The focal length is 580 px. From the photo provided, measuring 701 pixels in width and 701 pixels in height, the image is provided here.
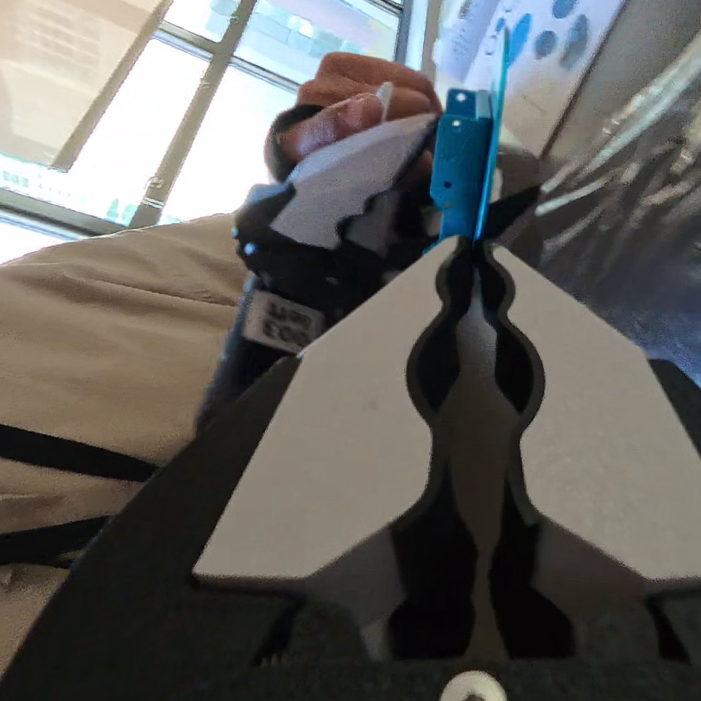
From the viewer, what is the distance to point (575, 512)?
0.222 feet

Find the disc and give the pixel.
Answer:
(484, 208)

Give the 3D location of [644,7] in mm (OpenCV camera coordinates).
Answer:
(136, -160, 237)

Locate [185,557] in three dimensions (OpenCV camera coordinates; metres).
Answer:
(-0.017, 0.023, 0.074)

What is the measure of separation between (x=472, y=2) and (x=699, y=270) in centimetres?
41.5

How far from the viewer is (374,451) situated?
82 mm

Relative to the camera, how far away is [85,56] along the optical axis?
2.27m

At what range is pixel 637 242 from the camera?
20.1cm

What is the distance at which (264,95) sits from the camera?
287.9cm

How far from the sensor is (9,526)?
36.1 cm

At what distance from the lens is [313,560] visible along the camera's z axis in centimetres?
7.0

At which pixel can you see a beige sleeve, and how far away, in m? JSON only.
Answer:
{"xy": [52, 328], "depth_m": 0.427}

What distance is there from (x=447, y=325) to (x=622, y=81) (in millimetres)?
209

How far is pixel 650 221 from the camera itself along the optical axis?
0.20 meters

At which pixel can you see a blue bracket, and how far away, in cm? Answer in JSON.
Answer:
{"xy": [457, 162], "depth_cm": 14.1}
